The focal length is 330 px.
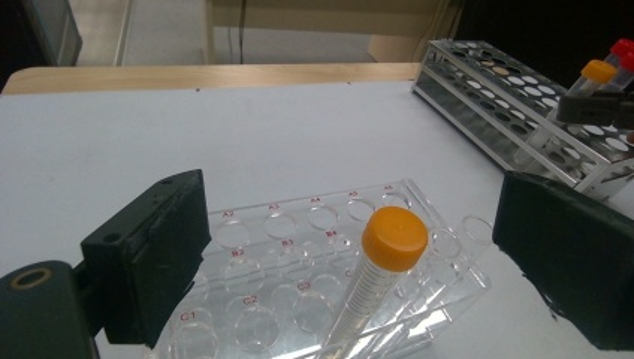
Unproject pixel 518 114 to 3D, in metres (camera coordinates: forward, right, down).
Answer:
(0.342, 0.214, -0.069)

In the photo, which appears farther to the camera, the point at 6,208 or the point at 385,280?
the point at 6,208

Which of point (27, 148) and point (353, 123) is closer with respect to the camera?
point (27, 148)

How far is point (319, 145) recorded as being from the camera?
337 mm

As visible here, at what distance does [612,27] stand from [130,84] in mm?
1215

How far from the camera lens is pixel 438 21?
160.2cm

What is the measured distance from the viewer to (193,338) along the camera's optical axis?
12.2cm

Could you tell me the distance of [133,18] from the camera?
7.129 feet

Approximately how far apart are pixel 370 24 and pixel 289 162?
59.30 inches

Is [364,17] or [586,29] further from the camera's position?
[364,17]

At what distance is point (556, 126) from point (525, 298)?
16.1cm

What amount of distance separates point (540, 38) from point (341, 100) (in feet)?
3.505

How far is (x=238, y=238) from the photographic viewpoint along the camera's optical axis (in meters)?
0.158

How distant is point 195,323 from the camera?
126mm

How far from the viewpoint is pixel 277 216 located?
173 millimetres

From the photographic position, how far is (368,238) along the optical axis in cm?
11.1

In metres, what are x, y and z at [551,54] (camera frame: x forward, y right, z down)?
(1.071, 0.779, -0.416)

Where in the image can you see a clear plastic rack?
[299,241]
